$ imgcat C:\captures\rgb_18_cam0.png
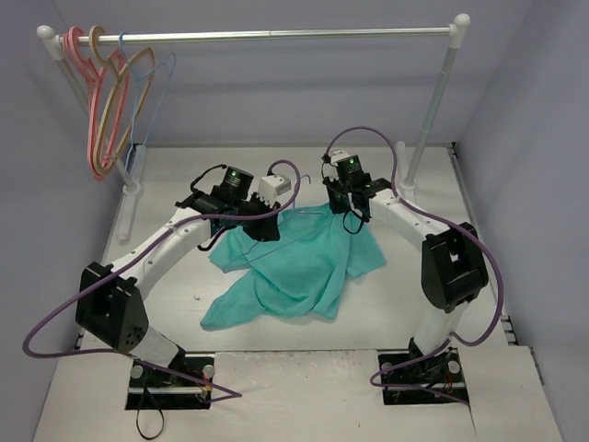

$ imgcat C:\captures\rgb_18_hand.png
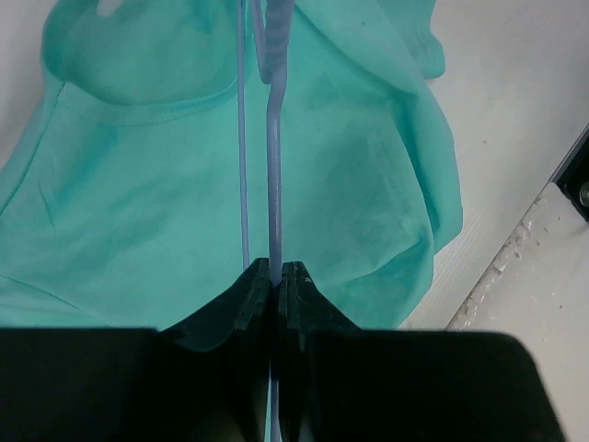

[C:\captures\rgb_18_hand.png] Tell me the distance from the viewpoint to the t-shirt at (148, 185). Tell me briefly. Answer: The depth is 0.269 m.
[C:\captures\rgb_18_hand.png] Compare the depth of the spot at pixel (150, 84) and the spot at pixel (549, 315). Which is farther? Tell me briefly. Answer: The spot at pixel (549, 315).
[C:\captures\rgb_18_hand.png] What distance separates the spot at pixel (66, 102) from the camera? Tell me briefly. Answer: The depth is 0.228 m.
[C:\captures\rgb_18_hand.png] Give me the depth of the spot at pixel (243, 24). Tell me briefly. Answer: 0.273 m or so.
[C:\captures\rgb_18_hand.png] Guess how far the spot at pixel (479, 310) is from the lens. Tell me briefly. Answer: Roughly 0.378 m.
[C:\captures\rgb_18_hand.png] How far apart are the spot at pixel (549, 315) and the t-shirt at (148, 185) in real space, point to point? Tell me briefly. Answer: My estimate is 0.448 m.
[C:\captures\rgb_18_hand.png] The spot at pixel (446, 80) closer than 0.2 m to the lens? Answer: nope
